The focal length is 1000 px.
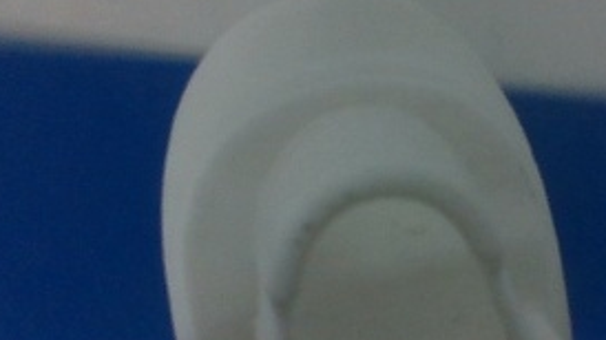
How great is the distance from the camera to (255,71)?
183 millimetres

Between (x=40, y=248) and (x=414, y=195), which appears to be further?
(x=40, y=248)

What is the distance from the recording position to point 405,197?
165mm

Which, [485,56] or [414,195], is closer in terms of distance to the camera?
[414,195]

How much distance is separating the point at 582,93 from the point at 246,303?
7.6 centimetres

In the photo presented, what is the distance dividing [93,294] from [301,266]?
5.2 centimetres

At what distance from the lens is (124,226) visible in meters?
0.191

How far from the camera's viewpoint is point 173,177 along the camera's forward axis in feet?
0.605

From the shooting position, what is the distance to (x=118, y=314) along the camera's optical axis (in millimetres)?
193

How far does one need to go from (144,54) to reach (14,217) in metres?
0.038

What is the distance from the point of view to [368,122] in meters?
0.177

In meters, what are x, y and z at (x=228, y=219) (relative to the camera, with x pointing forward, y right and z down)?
(0.172, -0.013, 0.009)

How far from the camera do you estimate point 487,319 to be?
152mm

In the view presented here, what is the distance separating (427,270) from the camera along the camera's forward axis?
6.06 inches

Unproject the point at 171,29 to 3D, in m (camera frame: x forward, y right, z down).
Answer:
(0.186, -0.024, -0.026)

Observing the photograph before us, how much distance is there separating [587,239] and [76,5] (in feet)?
0.345

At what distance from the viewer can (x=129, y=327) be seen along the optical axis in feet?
0.635

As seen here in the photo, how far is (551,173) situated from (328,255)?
56mm

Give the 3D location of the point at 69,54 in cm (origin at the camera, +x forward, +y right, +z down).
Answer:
(18.5, -4.2, -2.1)

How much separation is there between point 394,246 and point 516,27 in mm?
56
